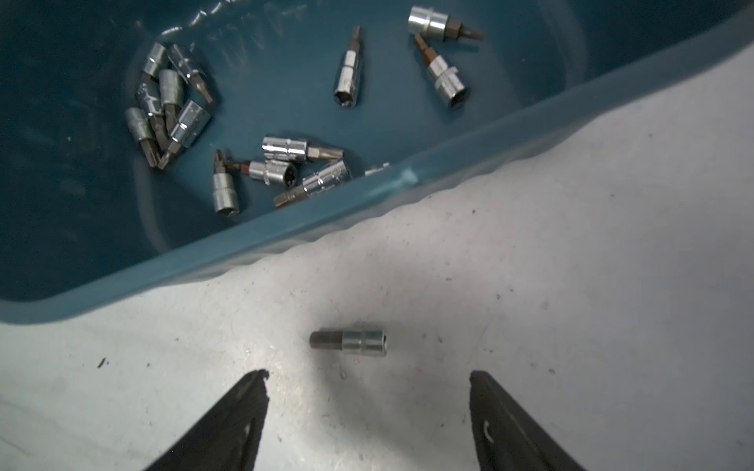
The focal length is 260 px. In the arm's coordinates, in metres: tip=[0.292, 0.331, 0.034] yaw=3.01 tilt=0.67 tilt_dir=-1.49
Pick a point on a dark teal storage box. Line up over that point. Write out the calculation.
Dark teal storage box: pixel (108, 229)
Going straight down, the gripper lands at: (377, 370)
Gap right in the image ≈ -0.122 m
Gap up in the image ≈ 0.056 m
Image right, in the arm's axes = (cos(yaw), sin(yaw)) = (cos(3.01), sin(3.01)) = (-0.991, 0.131)
Image up, in the arm's axes = (-sin(yaw), cos(yaw)) = (-0.131, -0.991)
Move = gap right * image right + gap up * image up = -0.122 * (-0.991, 0.131) + 0.056 * (-0.131, -0.991) = (0.114, -0.071) m
Goal = tip + move = (0.292, 0.331) + (0.114, -0.071) = (0.406, 0.260) m
Distance to move = sqrt(0.114^2 + (-0.071)^2) = 0.134 m
Already lined up (within 0.02 m)? 0.134 >= 0.02, so no
